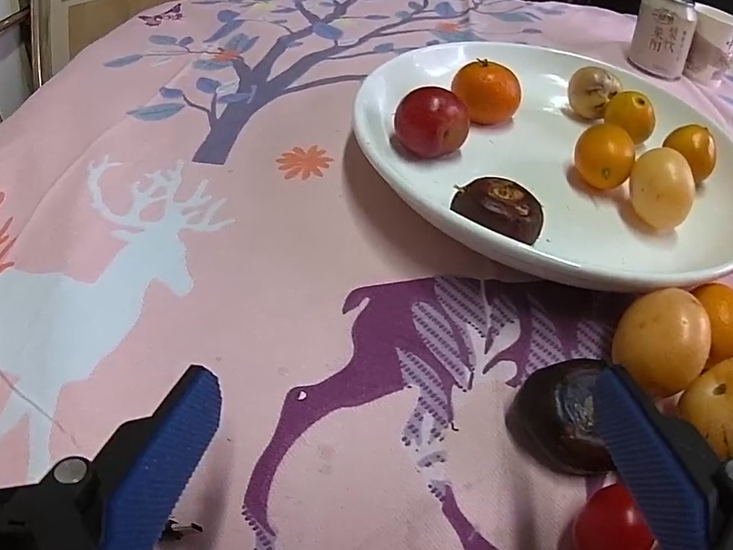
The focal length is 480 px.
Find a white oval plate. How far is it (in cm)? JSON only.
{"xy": [538, 79], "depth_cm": 35.2}
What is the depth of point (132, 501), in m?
0.065
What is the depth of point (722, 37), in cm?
40.4
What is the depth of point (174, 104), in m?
0.326
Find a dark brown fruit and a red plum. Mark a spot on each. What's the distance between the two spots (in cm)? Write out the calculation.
Dark brown fruit: at (499, 211), depth ≈ 20.1 cm
Red plum: at (431, 120), depth ≈ 24.9 cm
Offset in the image plane ≈ 5.7 cm
Depth offset = 24.9 - 20.1 = 4.8 cm
Straight-line distance = sqrt(offset in the image plane^2 + depth offset^2) = sqrt(5.7^2 + 4.8^2) = 7.5 cm
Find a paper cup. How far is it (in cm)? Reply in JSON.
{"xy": [713, 42], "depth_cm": 41.2}
